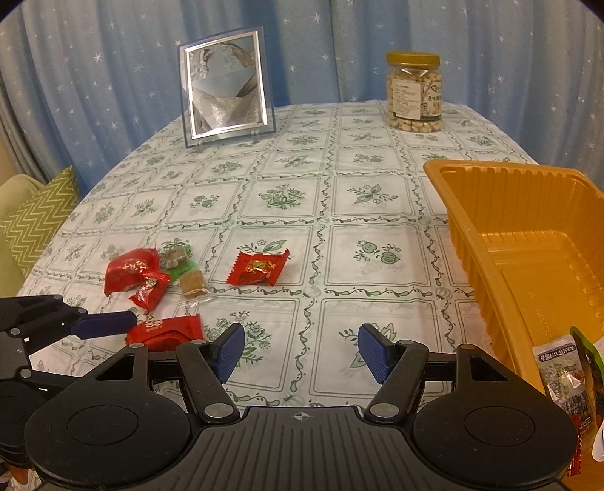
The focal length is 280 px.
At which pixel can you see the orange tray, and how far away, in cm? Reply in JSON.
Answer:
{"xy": [468, 223], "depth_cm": 15.0}

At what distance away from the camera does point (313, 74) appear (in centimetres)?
57.6

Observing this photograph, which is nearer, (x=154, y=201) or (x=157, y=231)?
(x=157, y=231)

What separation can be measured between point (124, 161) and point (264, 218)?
0.487 m

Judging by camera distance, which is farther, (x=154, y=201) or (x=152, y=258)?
(x=154, y=201)

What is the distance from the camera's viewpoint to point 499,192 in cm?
20.5

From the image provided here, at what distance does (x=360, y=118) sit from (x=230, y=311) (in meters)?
0.448

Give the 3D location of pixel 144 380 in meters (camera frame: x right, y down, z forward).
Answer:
(-0.042, 0.032, 0.063)

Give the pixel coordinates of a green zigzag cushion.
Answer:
(38,215)

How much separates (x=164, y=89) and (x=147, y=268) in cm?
71.6

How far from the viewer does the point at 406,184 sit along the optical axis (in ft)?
0.975

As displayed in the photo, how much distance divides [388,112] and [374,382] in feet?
1.472

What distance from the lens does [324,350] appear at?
0.178 meters

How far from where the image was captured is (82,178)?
904 millimetres

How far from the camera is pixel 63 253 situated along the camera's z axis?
31.9cm

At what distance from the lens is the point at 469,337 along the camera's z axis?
16.4 cm

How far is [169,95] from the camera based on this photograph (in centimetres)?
67.0

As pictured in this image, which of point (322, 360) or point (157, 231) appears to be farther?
point (157, 231)

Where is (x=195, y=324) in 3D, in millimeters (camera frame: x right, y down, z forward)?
(-75, 44, 189)
